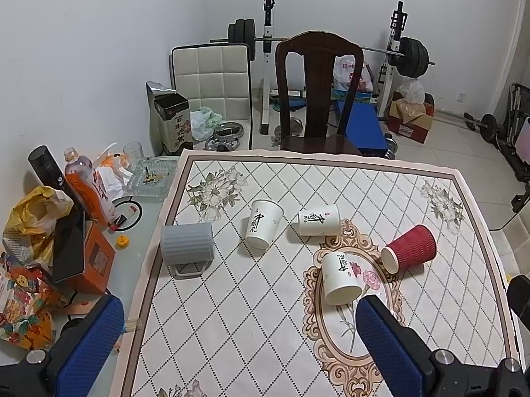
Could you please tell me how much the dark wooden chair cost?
Sorry, I can't tell its price.
Looking at the picture, what's the actual width of the grey ribbed mug @ (187, 247)? Roughly is fine.
about 11 centimeters
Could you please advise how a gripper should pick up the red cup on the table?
Grip it gently around its sides with light pressure so that it isn't crushed.
Quick one: the dark wooden chair @ (316, 94) or the grey ribbed mug @ (187, 247), which is farther out from the camera?
the dark wooden chair
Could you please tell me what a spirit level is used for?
Checking whether a surface is level.
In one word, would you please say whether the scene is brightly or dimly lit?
Brightly
